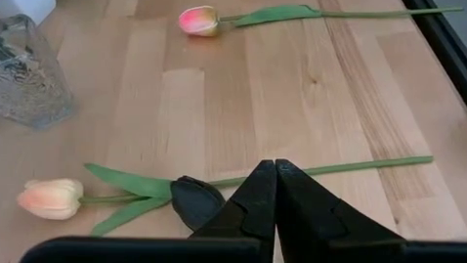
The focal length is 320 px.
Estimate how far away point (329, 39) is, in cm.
35.3
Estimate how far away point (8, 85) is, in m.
0.272
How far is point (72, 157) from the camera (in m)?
0.307
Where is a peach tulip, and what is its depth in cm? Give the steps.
Position in the image: (50, 197)
Endpoints: (17, 199), (79, 199)
Size in the image = 79 - 17 = 62 px
Actual size ≈ 5.2 cm
Distance from the camera = focal length × actual size / size in the image = 320 × 5.2 / 62 = 26.8 cm
